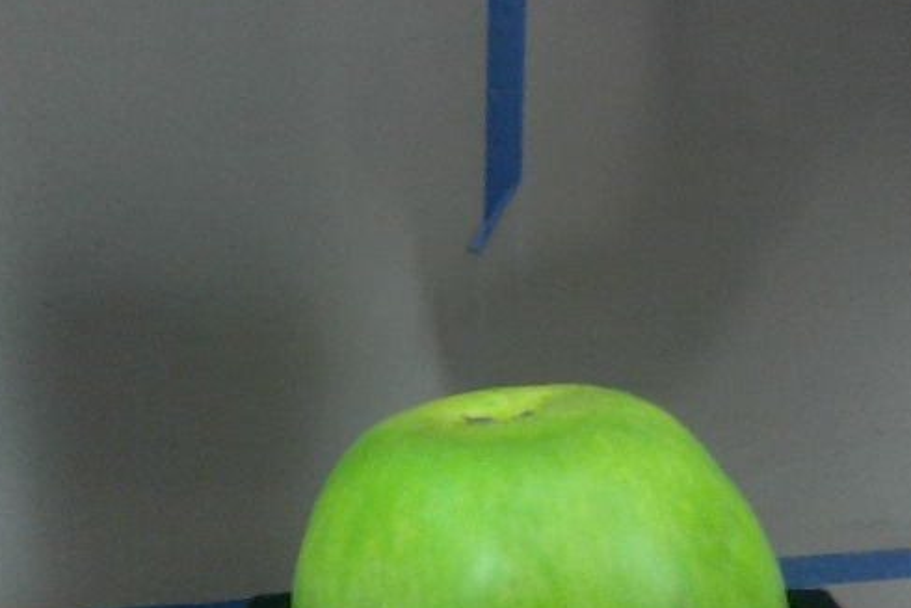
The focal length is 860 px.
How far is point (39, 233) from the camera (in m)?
0.210
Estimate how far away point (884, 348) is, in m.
0.244
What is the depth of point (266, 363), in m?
0.223
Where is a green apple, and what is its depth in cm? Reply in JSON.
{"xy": [534, 569], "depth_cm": 14.6}
